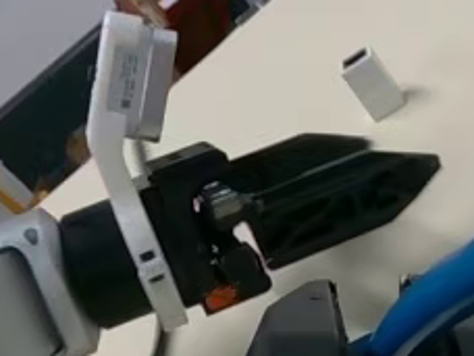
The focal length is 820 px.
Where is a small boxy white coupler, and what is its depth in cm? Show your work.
Location: (371, 80)
Endpoints: (350, 54), (393, 113)
Span in the image = √((393 − 350)² + (113 − 54)²) = 73 px
Physical span ≈ 3.8 cm
Distance = focal length × physical span ÷ span in the image = 820 × 3.8 ÷ 73 = 42.7 cm
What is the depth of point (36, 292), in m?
0.29
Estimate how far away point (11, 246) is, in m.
0.29
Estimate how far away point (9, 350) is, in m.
0.29
